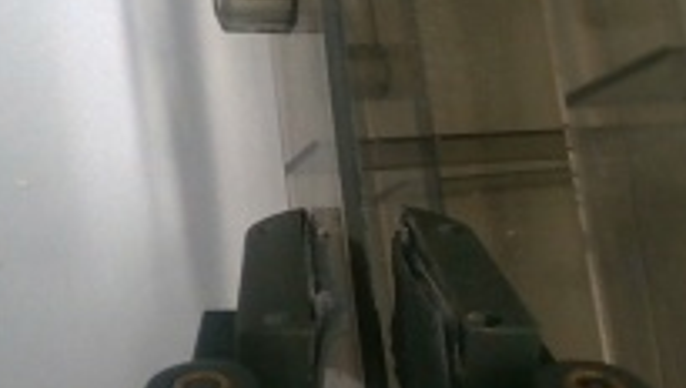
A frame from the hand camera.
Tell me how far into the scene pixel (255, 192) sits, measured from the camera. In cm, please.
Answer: around 15.8 cm
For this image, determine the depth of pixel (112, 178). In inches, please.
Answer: around 5.9 in
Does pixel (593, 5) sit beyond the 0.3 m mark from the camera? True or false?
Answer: false
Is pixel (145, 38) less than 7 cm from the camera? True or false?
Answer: false
